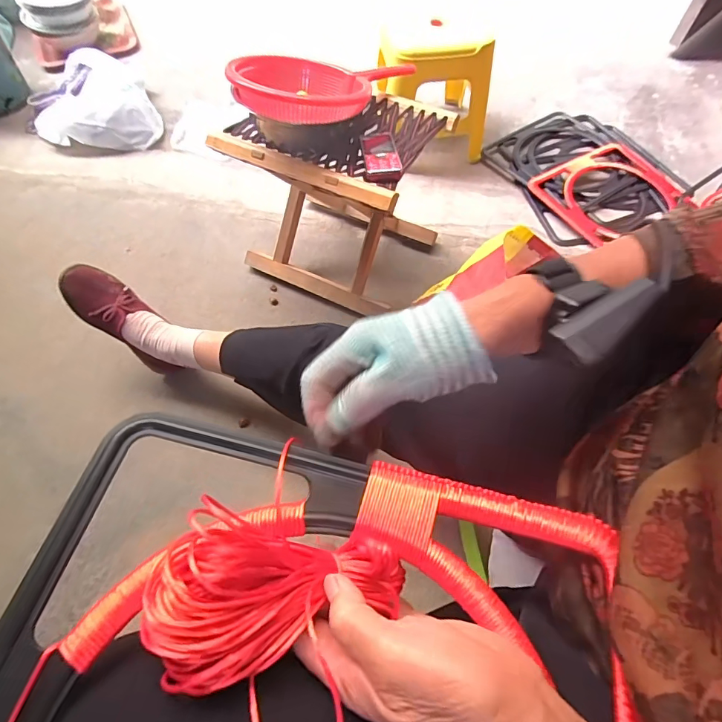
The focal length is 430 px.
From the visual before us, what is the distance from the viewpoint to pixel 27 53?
1.428m

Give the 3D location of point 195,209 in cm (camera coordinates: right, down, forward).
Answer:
(-40.2, -36.8, 104.8)

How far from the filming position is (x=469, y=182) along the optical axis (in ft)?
3.757

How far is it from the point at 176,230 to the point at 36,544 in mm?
698

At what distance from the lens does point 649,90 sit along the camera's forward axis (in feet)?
4.271

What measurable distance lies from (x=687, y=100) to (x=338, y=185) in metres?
1.286

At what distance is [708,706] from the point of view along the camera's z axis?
0.579ft

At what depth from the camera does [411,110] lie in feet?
2.440

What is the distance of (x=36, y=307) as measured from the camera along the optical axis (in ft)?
2.923

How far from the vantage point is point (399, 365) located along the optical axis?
0.255 meters

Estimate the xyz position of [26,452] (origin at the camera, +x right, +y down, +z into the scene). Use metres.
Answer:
(-0.591, 0.162, 0.761)

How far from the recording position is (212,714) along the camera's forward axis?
0.209 metres

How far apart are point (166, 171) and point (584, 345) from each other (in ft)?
4.144

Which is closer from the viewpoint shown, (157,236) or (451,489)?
(451,489)

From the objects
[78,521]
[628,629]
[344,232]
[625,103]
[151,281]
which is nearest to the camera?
[628,629]

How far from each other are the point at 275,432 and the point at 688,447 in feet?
2.104

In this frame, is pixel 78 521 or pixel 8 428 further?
pixel 8 428

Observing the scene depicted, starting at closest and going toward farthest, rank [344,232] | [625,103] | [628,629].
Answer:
1. [628,629]
2. [344,232]
3. [625,103]

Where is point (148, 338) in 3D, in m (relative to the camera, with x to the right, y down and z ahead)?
(-0.359, -0.038, 0.730)

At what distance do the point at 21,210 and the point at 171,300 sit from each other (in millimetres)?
505

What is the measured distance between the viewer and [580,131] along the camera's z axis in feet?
4.046

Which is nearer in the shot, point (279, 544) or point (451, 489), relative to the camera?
point (279, 544)

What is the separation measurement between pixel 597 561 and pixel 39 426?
89.2 cm
